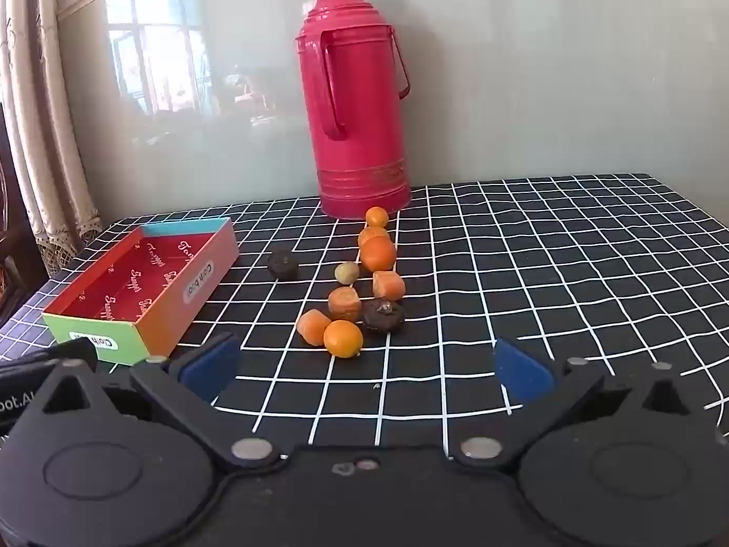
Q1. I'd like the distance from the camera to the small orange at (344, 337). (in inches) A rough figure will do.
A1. Its depth is about 12 inches.

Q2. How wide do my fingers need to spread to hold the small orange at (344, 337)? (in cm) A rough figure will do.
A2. Looks like 3 centimetres.

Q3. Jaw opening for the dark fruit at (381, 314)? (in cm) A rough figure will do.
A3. I'd say 4 centimetres.

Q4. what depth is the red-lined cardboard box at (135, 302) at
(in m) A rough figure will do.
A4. About 0.43 metres from the camera.

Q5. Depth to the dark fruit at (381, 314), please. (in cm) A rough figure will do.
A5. It's roughly 34 centimetres from the lens.

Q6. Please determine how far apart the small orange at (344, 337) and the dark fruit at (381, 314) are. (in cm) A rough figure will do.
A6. About 4 centimetres.

